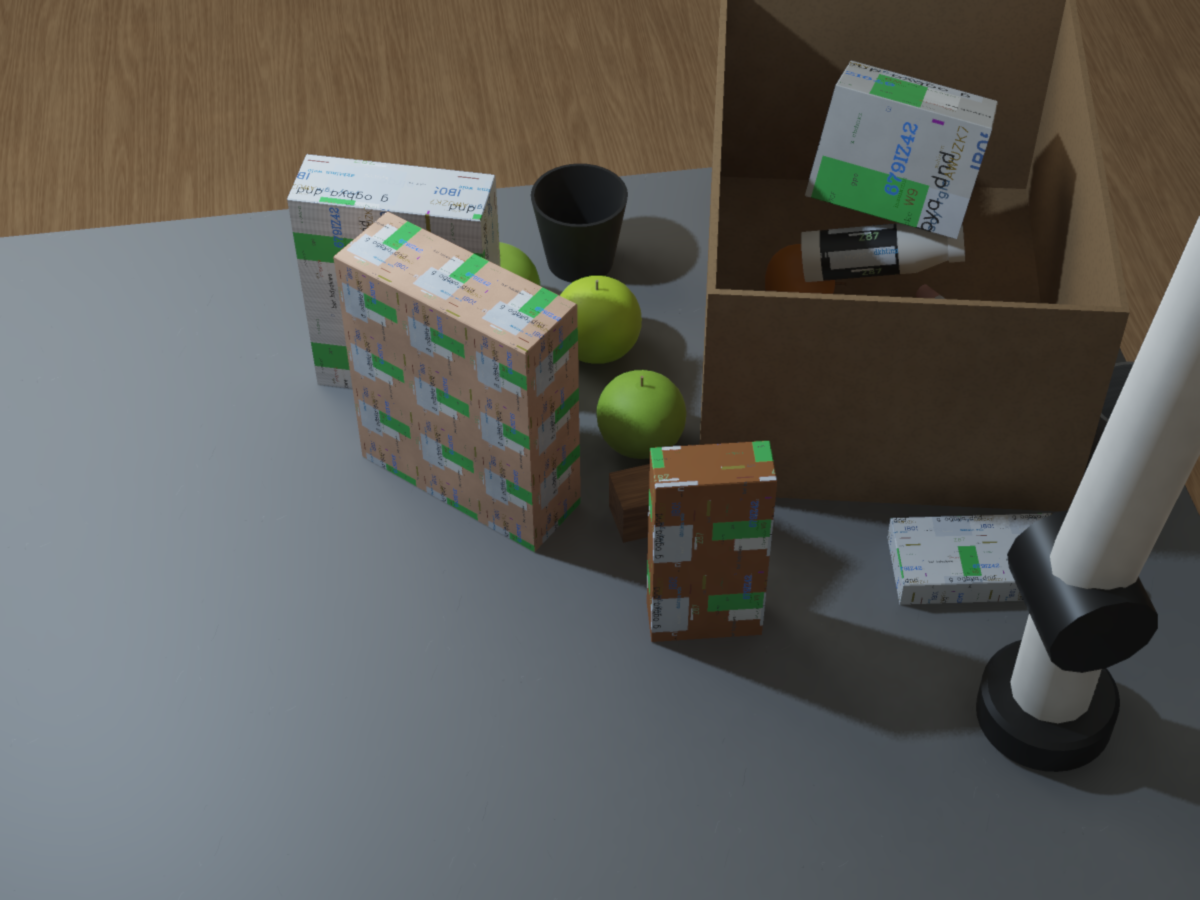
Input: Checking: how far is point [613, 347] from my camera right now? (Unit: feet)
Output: The camera is separated from point [613, 347] by 5.2 feet.
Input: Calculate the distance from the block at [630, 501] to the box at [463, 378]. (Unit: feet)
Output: The block at [630, 501] and the box at [463, 378] sit about 0.6 feet from each other.
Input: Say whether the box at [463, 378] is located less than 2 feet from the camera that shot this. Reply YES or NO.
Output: NO
